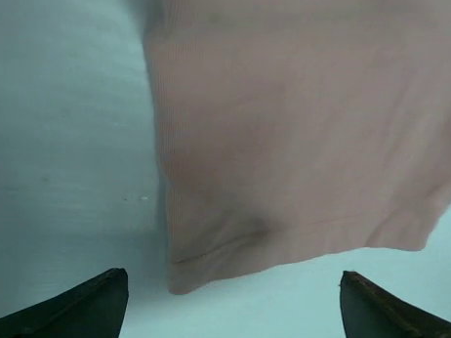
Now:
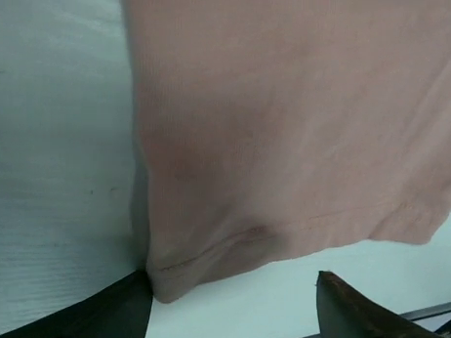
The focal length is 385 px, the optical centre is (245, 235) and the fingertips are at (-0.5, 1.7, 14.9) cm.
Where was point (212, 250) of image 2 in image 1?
[220, 249]
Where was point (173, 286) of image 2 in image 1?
[187, 279]
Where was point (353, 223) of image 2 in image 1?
[349, 230]
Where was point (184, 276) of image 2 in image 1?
[196, 271]
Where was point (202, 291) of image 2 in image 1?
[217, 288]
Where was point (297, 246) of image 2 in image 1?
[298, 250]
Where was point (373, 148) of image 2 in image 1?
[354, 163]
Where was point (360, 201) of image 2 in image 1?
[350, 211]
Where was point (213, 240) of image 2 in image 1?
[220, 240]
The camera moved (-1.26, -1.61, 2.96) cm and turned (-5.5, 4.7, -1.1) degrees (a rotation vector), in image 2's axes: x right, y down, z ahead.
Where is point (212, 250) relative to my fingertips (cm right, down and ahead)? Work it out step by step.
Same point in image 1: (220, 249)
Lens distortion: small
Without the rotation = (220, 249) rotated by (5.5, -4.7, 1.1) degrees = (188, 211)
Parallax in y = 211 - 250 = -39 px
Pixels from centre = 211 - 235 = -24 px
Depth = (focal length * move down - pixels from centre * move ahead) / parallax = (385 * (-1.61) - (-24) * 2.96) / (-39) = (-619.85 - (-71.04)) / (-39) = -548.81 / (-39) = 14.1 cm
Right of the camera = (x - centre x) * depth / focal length = (212 - 245) * 14.1 / 385 = -1.2 cm
Down from the camera = (y - centre y) * depth / focal length = (250 - 235) * 14.1 / 385 = 0.5 cm
Offset = (right, down, depth) - fingertips = (-1.2, 0.5, 14.1) - (-0.5, 1.7, 14.9) = (-0.7, -1.2, -0.8) cm
Between the fingers? maybe
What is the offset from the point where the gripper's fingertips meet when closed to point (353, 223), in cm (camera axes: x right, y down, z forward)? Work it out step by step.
Same point in image 1: (349, 230)
Lens distortion: small
Without the rotation = (349, 230) rotated by (5.5, -4.7, 1.1) degrees = (317, 195)
Parallax in x = 317 - 353 = -36 px
Pixels from centre = 317 - 245 = 72 px
Depth = (focal length * move right - pixels from centre * move ahead) / parallax = (385 * (-1.26) - 72 * 2.96) / (-36) = (-485.1 - 213.12) / (-36) = -698.22 / (-36) = 19.4 cm
Right of the camera = (x - centre x) * depth / focal length = (353 - 245) * 19.4 / 385 = 5.4 cm
Down from the camera = (y - centre y) * depth / focal length = (223 - 235) * 19.4 / 385 = -0.6 cm
Offset = (right, down, depth) - fingertips = (5.4, -0.6, 19.4) - (-0.5, 1.7, 14.9) = (5.9, -2.3, 4.5) cm
Between the fingers? no
